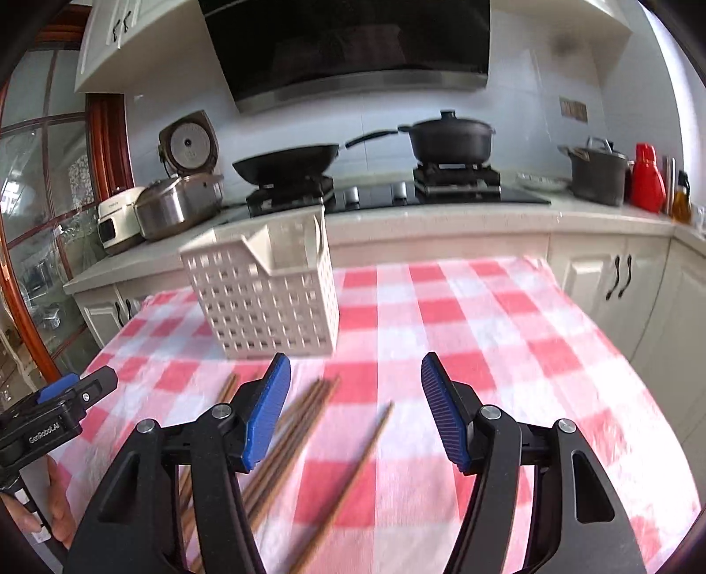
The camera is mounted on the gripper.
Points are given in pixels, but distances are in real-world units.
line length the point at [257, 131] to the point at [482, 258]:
94 centimetres
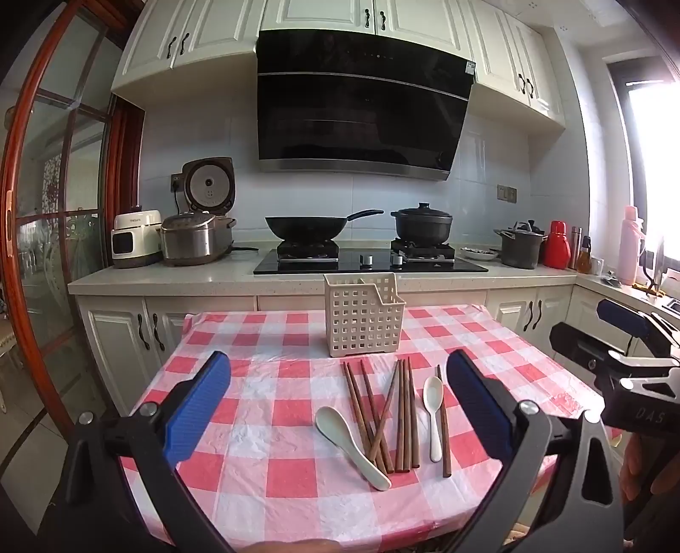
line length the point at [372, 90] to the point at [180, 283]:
99 centimetres
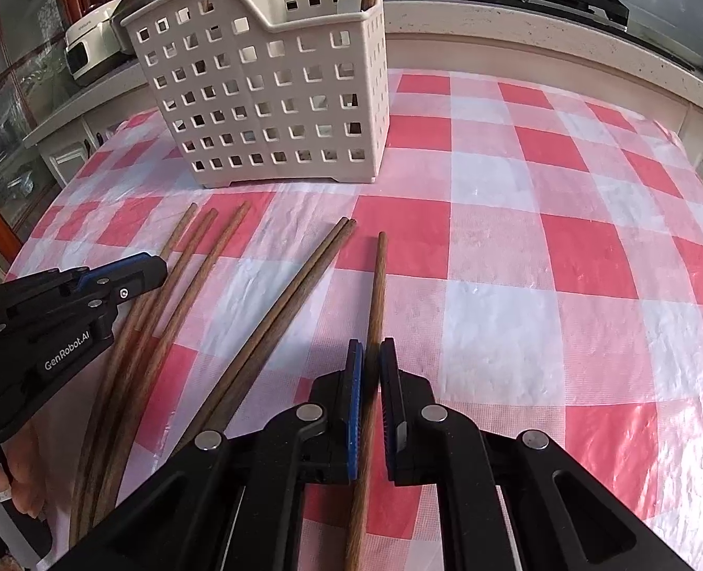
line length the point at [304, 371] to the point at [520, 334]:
10 centimetres
